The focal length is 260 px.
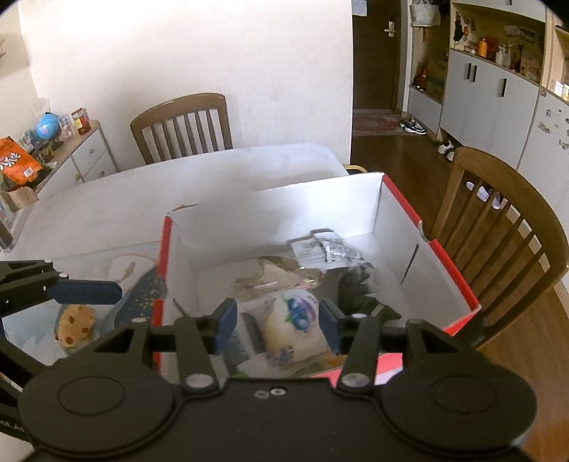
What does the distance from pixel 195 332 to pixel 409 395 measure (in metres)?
0.070

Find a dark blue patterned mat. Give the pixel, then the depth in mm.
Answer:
(142, 299), 348 mm

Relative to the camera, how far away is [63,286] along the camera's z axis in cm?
13.9

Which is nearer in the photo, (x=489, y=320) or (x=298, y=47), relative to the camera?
(x=489, y=320)

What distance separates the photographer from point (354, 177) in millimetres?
312

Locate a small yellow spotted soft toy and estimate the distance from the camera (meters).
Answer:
[75, 323], 0.279 meters

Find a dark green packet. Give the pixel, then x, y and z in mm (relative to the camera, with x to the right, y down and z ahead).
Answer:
(359, 291), at (91, 55, 285)

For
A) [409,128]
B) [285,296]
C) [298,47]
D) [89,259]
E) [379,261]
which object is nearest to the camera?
[285,296]

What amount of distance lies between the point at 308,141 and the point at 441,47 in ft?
6.368

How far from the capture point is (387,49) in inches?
82.36

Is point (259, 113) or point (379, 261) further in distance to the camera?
point (259, 113)

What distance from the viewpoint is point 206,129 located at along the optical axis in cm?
115.9

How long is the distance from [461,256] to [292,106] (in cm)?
97.2

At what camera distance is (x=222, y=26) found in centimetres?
82.4

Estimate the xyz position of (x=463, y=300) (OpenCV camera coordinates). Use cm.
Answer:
(16.8, 5.2, 19.5)

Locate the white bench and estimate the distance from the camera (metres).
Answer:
(199, 178), 0.547 metres

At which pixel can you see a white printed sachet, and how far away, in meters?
[325,249], 0.313 meters

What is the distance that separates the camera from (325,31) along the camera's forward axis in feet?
2.878

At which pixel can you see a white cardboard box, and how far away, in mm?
(313, 199), 326 mm

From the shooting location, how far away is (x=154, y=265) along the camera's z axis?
0.391 meters

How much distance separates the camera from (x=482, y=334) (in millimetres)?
539

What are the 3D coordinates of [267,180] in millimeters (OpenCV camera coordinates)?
(-21, -124, 514)

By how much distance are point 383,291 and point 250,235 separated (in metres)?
0.189
